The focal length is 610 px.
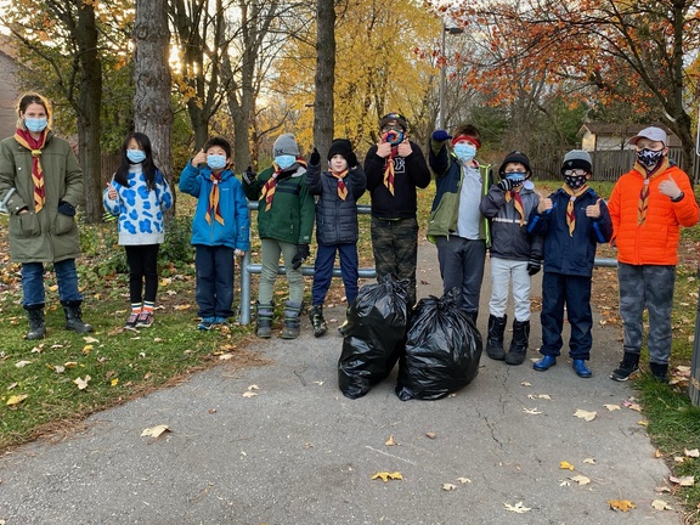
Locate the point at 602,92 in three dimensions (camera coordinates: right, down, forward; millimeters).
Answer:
(6569, -4416, 15479)

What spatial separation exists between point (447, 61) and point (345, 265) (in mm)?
12984

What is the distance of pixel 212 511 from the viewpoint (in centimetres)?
289

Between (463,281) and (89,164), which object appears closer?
(463,281)

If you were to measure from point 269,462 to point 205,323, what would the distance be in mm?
2513

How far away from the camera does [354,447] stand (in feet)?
11.4

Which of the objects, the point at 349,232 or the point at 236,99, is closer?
the point at 349,232

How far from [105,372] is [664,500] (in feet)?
12.1

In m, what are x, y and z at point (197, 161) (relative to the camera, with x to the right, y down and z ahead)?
(-1.31, -0.88, 5.35)

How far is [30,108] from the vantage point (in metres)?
5.09

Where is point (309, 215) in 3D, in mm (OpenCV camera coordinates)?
(-352, -410, 5356)

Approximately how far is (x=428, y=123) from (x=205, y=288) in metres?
30.9

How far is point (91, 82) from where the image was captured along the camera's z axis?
1247cm

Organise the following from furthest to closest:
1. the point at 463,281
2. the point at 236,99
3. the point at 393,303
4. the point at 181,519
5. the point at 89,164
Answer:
the point at 236,99 → the point at 89,164 → the point at 463,281 → the point at 393,303 → the point at 181,519

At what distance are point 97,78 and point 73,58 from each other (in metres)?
0.75

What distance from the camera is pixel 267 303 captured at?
556 cm

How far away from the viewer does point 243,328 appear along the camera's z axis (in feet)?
18.7

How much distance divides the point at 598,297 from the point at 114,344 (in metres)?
5.57

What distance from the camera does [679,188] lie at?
4061 mm

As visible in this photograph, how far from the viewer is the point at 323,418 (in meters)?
3.88

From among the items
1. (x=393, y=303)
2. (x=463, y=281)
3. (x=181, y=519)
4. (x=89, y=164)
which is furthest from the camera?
(x=89, y=164)

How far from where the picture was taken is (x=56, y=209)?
5.33 m

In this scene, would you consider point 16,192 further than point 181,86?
No
